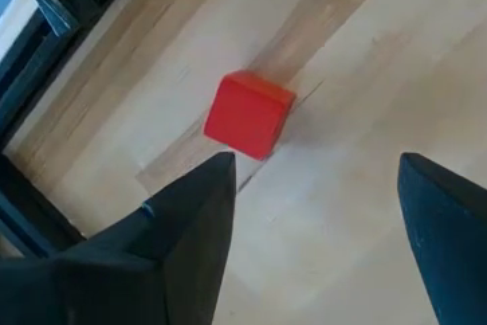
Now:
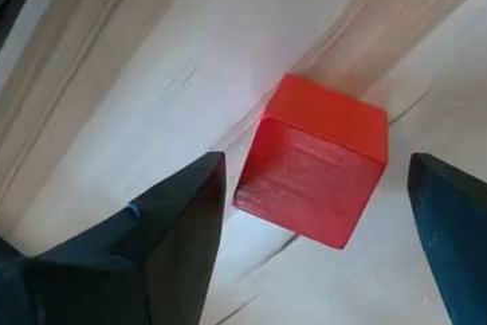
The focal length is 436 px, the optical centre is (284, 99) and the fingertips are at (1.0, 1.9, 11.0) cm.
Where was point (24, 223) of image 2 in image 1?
[62, 183]
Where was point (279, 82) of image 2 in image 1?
[229, 75]
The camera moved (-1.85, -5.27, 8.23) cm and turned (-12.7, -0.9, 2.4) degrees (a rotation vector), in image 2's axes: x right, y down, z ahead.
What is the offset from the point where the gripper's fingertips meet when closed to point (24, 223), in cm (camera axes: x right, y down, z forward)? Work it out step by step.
In image 1: (62, 183)
Lens distortion: small
With the camera's turn undone = (62, 183) rotated by (12.7, 0.9, -2.4) degrees = (76, 94)
Disparity in y = 94 - 223 = -129 px
Pixels from centre = 94 - 99 = -5 px
Depth = (focal length * move down - pixels from centre * move ahead) / disparity = (436 * (-5.27) - (-5) * 8.23) / (-129) = (-2297.72 - (-41.15)) / (-129) = -2256.57 / (-129) = 17.5 cm
Right of the camera ≈ -10.6 cm
Down from the camera ≈ 5.0 cm
Offset = (right, down, depth) - fingertips = (-10.6, 5.0, 17.5) - (1.0, 1.9, 11.0) = (-11.6, 3.1, 6.5) cm
Between the fingers? no
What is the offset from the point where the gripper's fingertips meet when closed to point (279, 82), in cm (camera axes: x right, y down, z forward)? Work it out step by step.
In image 1: (229, 75)
Lens distortion: small
With the camera's turn undone = (229, 75) rotated by (12.7, 0.9, -2.4) degrees = (231, -22)
Disparity in y = -22 - 82 = -104 px
Pixels from centre = -22 - 99 = -121 px
Depth = (focal length * move down - pixels from centre * move ahead) / disparity = (436 * (-5.27) - (-121) * 8.23) / (-104) = (-2297.72 - (-995.83)) / (-104) = -1301.89 / (-104) = 12.5 cm
Right of the camera = (x - centre x) * depth / focal length = (279 - 284) * 12.5 / 436 = -0.1 cm
Down from the camera = (y - centre y) * depth / focal length = (82 - 99) * 12.5 / 436 = -0.5 cm
Offset = (right, down, depth) - fingertips = (-0.1, -0.5, 12.5) - (1.0, 1.9, 11.0) = (-1.1, -2.4, 1.5) cm
Between the fingers? no
